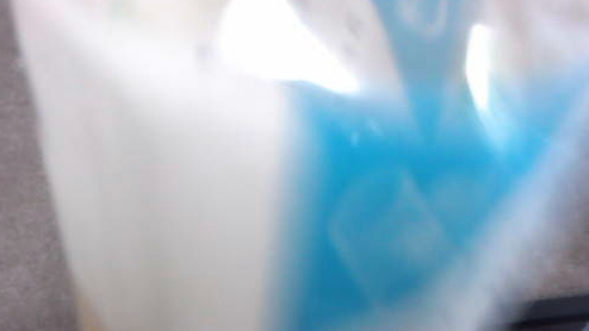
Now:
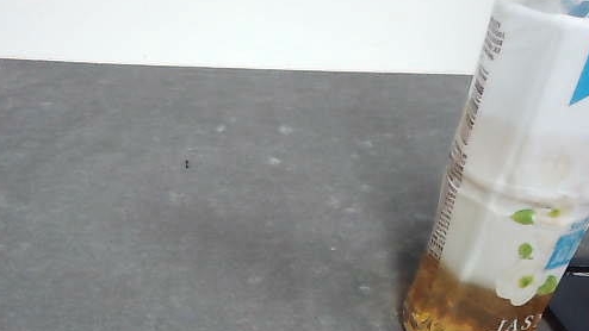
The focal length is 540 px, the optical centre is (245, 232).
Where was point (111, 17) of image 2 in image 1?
out of view
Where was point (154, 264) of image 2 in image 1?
out of view
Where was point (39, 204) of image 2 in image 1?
out of view
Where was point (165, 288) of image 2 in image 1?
out of view
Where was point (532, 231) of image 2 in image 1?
out of view
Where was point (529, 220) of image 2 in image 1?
out of view
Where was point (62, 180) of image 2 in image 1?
out of view
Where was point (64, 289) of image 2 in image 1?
out of view
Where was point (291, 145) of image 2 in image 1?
[25, 99]
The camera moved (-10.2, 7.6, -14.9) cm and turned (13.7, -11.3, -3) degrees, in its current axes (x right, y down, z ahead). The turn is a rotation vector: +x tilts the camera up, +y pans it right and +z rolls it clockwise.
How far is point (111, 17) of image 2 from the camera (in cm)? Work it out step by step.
Match in image 1: out of view, so can't triangulate
Estimated depth ≈ 63.1 cm
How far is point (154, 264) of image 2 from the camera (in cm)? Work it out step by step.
Match in image 1: out of view, so can't triangulate
Estimated depth ≈ 34.0 cm
